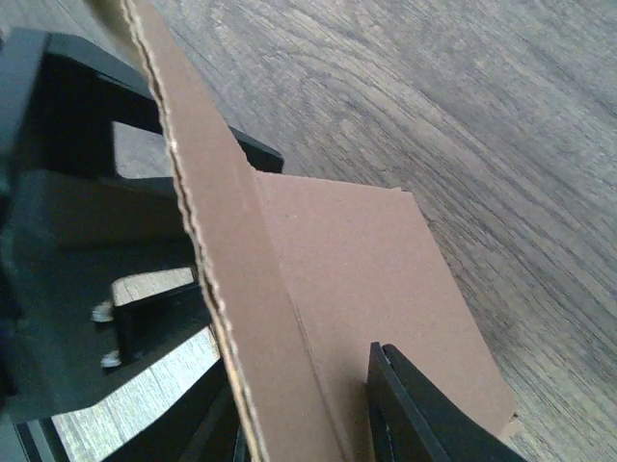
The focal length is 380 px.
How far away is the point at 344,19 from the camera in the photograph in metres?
0.27

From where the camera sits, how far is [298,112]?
26.6cm

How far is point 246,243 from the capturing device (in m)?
0.09

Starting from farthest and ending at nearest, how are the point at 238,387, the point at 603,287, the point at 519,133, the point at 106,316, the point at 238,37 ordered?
the point at 238,37 → the point at 519,133 → the point at 603,287 → the point at 106,316 → the point at 238,387

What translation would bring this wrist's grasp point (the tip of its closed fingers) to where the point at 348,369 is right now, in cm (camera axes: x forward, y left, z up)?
(0.0, -0.9, -0.1)

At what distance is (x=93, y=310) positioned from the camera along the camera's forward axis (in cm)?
8.1

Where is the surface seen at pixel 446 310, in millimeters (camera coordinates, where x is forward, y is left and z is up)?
(164, -61, -35)

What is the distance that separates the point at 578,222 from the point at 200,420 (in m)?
0.23

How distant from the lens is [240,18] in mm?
298

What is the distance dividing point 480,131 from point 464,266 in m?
0.09

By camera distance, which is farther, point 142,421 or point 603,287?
point 142,421

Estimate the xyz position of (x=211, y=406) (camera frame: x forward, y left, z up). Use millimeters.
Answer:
(66, 17, -31)

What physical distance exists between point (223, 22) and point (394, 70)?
14.8 cm

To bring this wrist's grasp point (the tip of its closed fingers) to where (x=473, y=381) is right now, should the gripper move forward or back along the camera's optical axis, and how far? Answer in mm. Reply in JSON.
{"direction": "forward", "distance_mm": 56}

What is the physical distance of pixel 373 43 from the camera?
0.864ft

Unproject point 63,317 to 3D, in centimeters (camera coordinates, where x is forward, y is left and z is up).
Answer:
(7.5, 4.9, -1.7)

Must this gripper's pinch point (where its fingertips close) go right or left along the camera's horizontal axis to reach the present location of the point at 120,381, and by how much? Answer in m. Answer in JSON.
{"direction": "left", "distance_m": 0.054}

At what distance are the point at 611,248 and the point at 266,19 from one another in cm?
27.7

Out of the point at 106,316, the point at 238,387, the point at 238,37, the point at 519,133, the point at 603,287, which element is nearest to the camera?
the point at 238,387

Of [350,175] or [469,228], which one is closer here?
[469,228]

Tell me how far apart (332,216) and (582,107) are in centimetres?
19.2

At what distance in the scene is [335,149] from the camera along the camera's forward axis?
252mm

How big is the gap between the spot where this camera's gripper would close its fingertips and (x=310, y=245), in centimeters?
3.4

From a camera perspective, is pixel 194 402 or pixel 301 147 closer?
pixel 194 402

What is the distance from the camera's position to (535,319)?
0.20m

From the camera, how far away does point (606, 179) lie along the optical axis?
20.8cm
